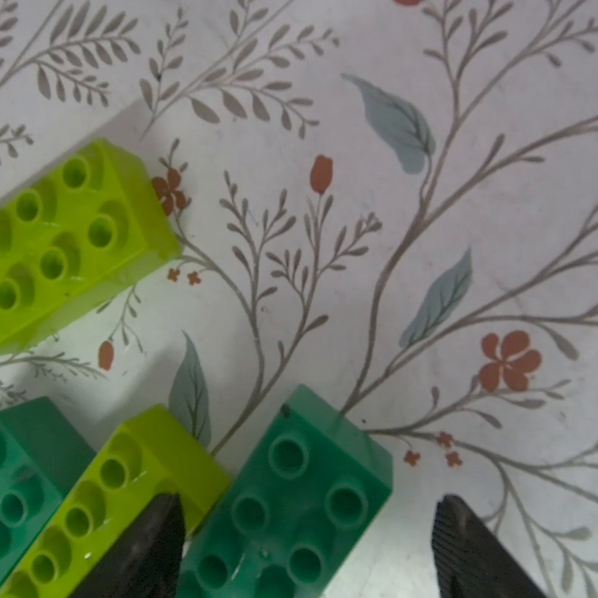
Prompt: What lateral correction lines the TCP up with the dark green brick at column 285, row 537? (Unit: cm) Answer in JSON. Count left as positive.
Response: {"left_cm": 0.6}

Prompt: In order to align with the lime brick at column 123, row 486, should the arm translate left or right? Answer in JSON.
Response: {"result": "left"}

Prompt: Given the gripper's current pointing direction, how far ahead of the fingertips is the lime brick at column 123, row 486? (Unit: cm) Answer in JSON.
Response: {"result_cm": 1.0}

